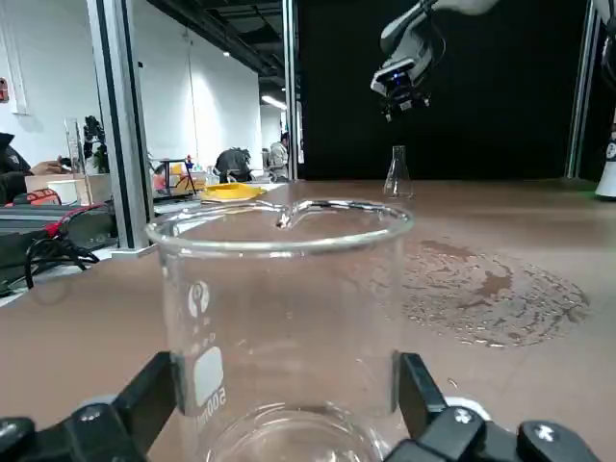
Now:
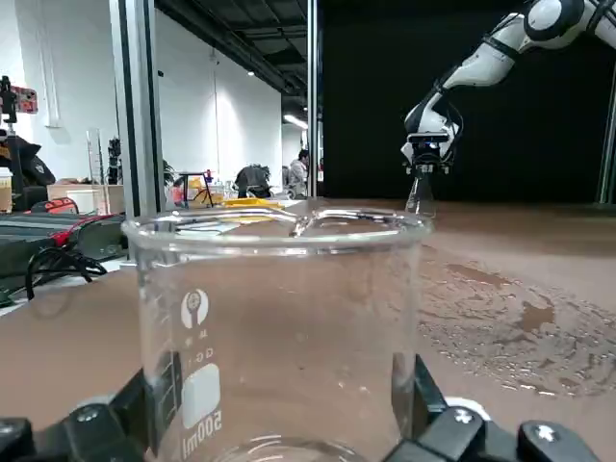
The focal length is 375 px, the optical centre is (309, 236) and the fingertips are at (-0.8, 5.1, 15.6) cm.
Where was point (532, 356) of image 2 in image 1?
[488, 317]
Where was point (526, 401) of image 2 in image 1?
[478, 353]
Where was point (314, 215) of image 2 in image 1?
[297, 204]
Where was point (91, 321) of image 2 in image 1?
[93, 306]
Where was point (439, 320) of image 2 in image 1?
[410, 291]
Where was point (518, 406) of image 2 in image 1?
[472, 358]
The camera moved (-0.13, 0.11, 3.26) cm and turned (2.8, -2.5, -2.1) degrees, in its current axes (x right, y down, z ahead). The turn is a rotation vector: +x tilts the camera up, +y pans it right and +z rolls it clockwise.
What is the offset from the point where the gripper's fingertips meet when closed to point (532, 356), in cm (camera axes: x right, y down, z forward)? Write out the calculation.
Same point in image 1: (488, 317)
Lens distortion: small
With the camera's turn undone = (488, 317) rotated by (-2.8, 2.5, 2.1) degrees = (507, 346)
Disparity in x = 507 - 532 = -25 px
Pixels from centre = 507 - 309 = 198 px
Depth = (focal length * move right - pixels from centre * move ahead) / disparity = (375 * (-0.13) - 198 * 3.26) / (-25) = (-48.75 - 645.48) / (-25) = -694.23 / (-25) = 27.8 cm
Right of the camera ~ 16.7 cm
Down from the camera ~ 9.0 cm
From the fingertips = (right, down, depth) - fingertips = (16.7, 9.0, 27.8) - (-0.8, 5.1, 15.6) = (17.5, 3.9, 12.2) cm
Between the fingers? no
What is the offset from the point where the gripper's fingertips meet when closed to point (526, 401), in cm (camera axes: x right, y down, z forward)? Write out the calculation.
Same point in image 1: (478, 353)
Lens distortion: small
With the camera's turn undone = (478, 353) rotated by (-2.8, 2.5, 2.1) degrees = (496, 383)
Disparity in x = 496 - 526 = -30 px
Pixels from centre = 496 - 309 = 187 px
Depth = (focal length * move right - pixels from centre * move ahead) / disparity = (375 * (-0.13) - 187 * 3.26) / (-30) = (-48.75 - 609.62) / (-30) = -658.37 / (-30) = 21.9 cm
Right of the camera ~ 12.8 cm
Down from the camera ~ 9.9 cm
From the fingertips = (right, down, depth) - fingertips = (12.8, 9.9, 21.9) - (-0.8, 5.1, 15.6) = (13.6, 4.8, 6.3) cm
Between the fingers? no
